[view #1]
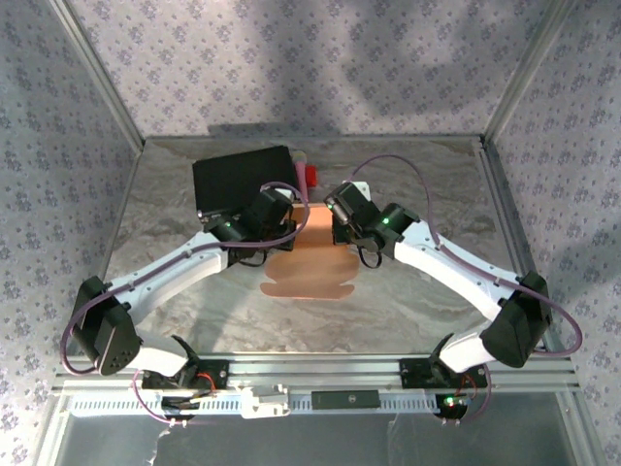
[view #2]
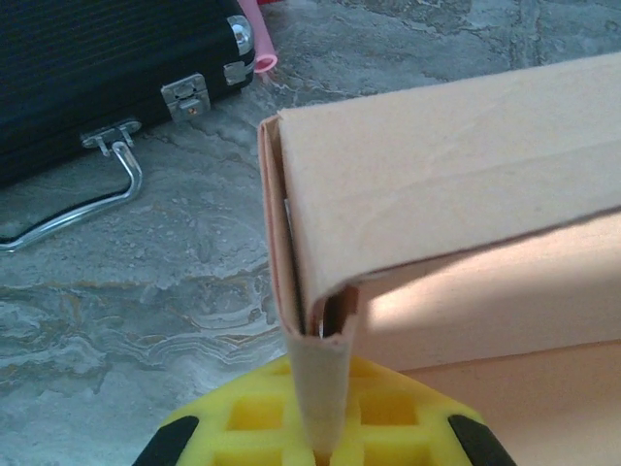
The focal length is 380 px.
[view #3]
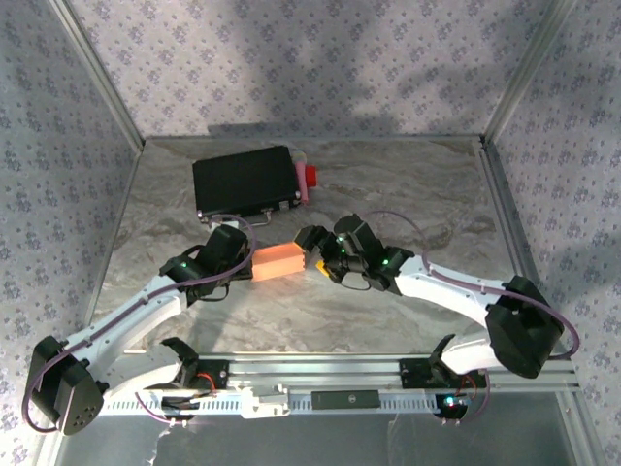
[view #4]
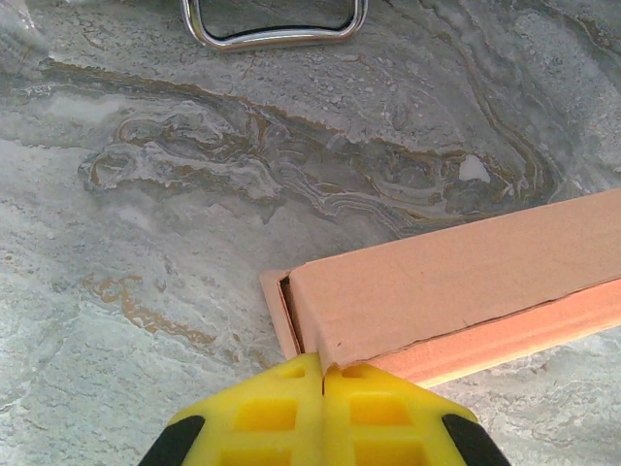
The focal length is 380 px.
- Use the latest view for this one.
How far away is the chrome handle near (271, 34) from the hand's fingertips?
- 19.5 cm.
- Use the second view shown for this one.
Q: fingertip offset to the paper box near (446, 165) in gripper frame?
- 2.3 cm right / 5.3 cm up / 0.1 cm back.
